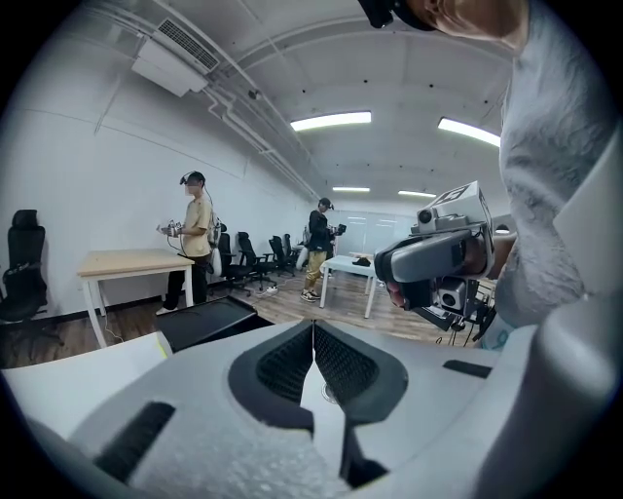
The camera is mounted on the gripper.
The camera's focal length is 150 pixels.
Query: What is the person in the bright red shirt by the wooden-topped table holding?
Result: The shirt is beige, not red; they're holding a handheld device.
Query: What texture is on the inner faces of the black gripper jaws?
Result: Fine ridges
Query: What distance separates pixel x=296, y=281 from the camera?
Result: Pixel x=296, y=281 appears at a camera distance of 359 centimeters.
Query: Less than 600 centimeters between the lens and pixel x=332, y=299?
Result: yes
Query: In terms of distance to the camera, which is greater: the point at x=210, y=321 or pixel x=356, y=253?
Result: As for the point at x=210, y=321 and pixel x=356, y=253, the farther away is pixel x=356, y=253.
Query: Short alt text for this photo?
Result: Fisheye view of people using handheld grippers in a white room
